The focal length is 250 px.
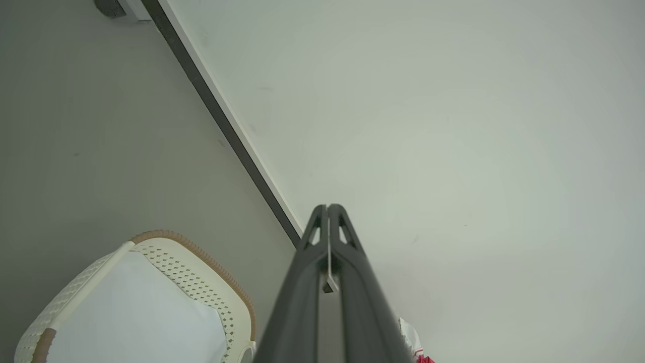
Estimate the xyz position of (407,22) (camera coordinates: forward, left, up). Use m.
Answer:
(0.537, -0.192, 0.383)

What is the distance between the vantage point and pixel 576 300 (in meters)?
0.842

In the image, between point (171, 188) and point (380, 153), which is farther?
point (380, 153)

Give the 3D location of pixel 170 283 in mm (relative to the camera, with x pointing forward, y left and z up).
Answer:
(445, 280, -167)

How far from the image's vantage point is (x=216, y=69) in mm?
662

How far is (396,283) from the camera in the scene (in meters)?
0.974

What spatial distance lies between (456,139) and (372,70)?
0.289 metres

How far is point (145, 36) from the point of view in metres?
0.585

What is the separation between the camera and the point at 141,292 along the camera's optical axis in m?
0.392

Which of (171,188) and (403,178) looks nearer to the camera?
(171,188)

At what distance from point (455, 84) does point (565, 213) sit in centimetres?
52.0

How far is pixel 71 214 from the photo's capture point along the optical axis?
0.376 metres

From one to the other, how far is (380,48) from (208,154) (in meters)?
0.525

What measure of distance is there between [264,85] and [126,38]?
324mm

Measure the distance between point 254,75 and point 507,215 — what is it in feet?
2.774

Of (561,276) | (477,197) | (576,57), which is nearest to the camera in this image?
(576,57)

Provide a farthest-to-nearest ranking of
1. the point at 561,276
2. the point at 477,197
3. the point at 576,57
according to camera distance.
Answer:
the point at 561,276 → the point at 477,197 → the point at 576,57

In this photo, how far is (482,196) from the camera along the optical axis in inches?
28.28

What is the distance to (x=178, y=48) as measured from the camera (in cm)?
64.1

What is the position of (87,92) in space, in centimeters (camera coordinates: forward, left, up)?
(44.1, 44.3, 19.2)

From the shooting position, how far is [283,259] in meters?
0.875

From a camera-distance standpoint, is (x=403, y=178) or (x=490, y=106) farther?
(x=403, y=178)

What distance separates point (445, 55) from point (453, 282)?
2.549 feet
